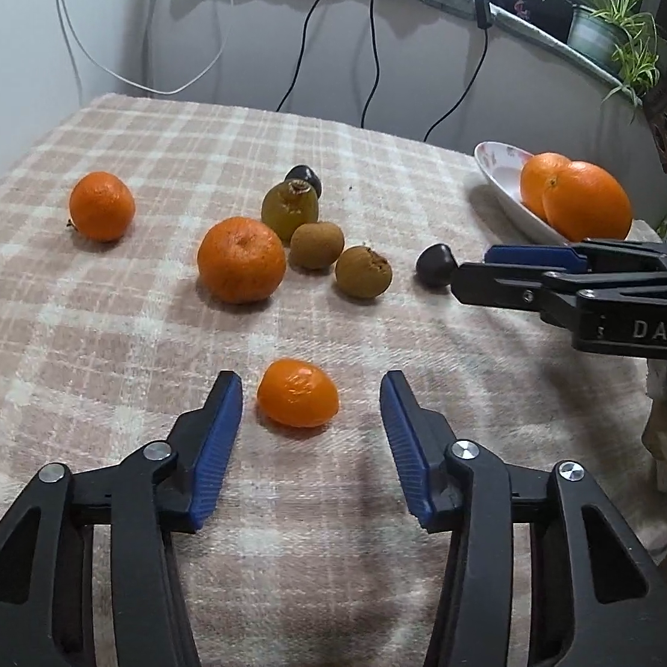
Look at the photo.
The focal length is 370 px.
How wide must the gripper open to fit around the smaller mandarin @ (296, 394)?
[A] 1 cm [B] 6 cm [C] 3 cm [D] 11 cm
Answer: [C]
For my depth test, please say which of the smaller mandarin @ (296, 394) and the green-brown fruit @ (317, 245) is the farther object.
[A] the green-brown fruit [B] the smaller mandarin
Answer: [A]
